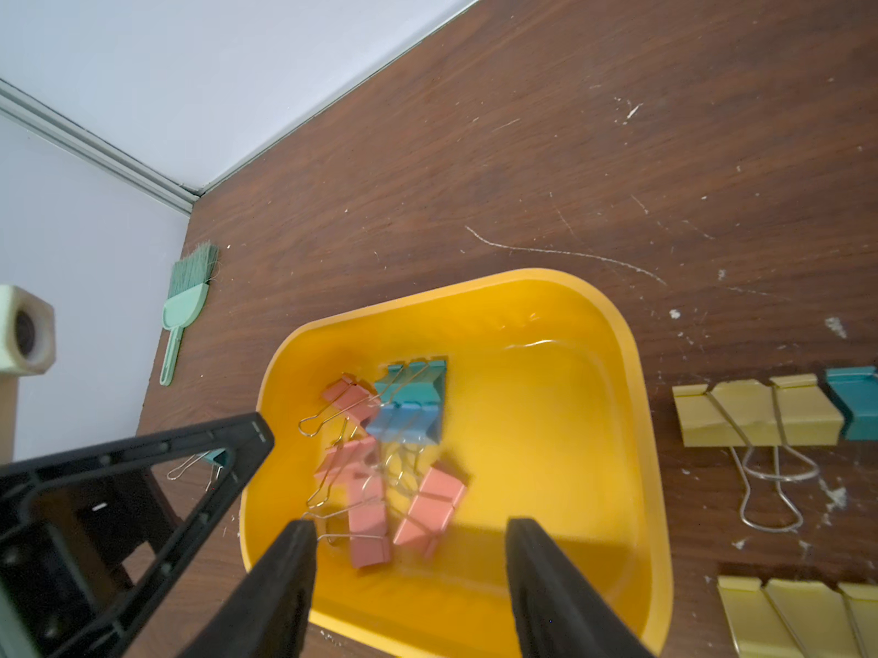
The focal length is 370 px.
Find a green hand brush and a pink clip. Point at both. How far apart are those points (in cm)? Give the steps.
Green hand brush: at (189, 279), depth ≈ 58.8 cm
Pink clip: at (442, 492), depth ≈ 23.1 cm
Offset across the image ≈ 39.3 cm
Depth offset = 58.8 − 23.1 = 35.7 cm
Total distance = √(offset across the image² + depth offset²) = √(39.3² + 35.7²) = 53.1 cm
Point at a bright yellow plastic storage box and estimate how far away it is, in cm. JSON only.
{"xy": [548, 426], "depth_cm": 21.8}
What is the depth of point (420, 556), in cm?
23.5
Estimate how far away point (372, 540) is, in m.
0.25
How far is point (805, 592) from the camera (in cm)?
14.4
